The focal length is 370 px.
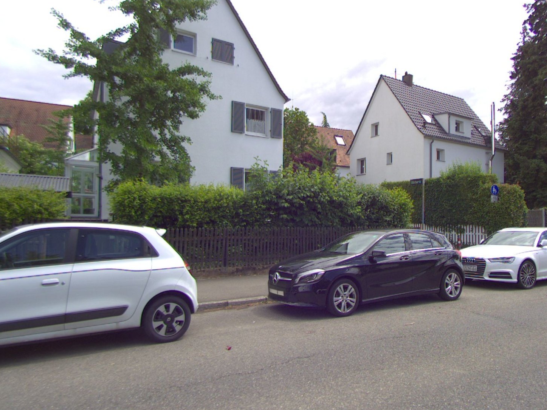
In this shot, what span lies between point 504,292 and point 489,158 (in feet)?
79.3

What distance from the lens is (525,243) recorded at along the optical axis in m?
8.87

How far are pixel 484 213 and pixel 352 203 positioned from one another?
22.6 feet

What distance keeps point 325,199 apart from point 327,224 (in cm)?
77

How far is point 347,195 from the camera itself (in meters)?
11.6

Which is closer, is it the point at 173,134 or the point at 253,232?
the point at 253,232

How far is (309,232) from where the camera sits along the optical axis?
10.9 m

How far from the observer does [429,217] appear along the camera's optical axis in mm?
17258

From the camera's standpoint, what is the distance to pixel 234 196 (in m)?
10.3

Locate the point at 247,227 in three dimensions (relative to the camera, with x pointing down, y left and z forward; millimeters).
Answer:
(584, 670, 10077)

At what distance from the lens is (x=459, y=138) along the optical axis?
84.6 ft

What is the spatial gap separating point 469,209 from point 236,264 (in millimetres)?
10989

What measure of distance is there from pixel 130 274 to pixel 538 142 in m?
32.8

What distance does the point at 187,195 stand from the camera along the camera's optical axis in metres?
9.69

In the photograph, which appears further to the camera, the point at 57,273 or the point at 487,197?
the point at 487,197

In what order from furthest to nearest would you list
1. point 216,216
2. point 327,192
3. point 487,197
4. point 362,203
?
point 487,197 > point 362,203 > point 327,192 > point 216,216

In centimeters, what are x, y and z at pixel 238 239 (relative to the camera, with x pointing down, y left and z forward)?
(92, 97, 1061)

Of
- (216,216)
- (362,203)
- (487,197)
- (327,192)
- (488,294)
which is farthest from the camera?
(487,197)

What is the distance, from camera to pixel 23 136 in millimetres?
28961

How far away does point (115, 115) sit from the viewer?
12427 mm

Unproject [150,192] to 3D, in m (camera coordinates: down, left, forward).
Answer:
(-0.30, 2.98, 9.37)

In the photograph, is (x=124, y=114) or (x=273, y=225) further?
(x=124, y=114)

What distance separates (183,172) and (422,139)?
1745 cm
